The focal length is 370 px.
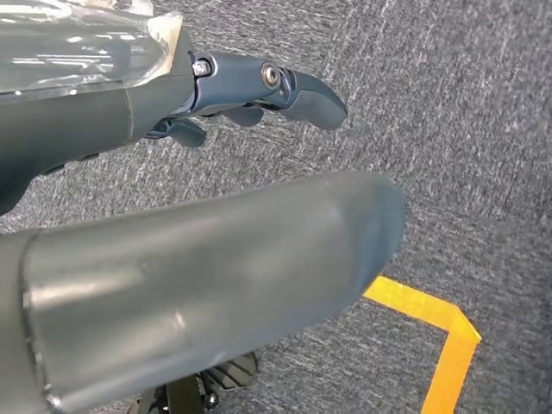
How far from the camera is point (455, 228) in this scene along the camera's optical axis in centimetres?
66.5

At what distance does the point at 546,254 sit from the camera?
645mm

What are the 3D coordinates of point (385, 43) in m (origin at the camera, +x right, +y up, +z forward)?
(0.202, 0.302, 0.699)

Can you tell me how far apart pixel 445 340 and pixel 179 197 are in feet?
1.79

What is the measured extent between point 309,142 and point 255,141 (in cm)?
10.1

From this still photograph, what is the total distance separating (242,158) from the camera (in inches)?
28.01

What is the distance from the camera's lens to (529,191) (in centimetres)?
65.5

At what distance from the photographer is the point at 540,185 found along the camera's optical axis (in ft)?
2.15

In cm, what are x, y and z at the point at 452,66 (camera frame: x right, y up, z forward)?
(31.4, 25.1, 68.2)

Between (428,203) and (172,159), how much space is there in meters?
0.48

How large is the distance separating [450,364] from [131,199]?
0.66 metres

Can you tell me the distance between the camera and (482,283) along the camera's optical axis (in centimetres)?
65.4

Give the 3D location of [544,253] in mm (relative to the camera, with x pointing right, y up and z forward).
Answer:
(450, -78, 646)

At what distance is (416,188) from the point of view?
67.5cm

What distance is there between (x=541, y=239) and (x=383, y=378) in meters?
0.36

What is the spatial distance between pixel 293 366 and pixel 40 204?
604 mm

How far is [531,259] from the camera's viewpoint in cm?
64.7

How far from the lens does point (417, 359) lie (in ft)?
2.17
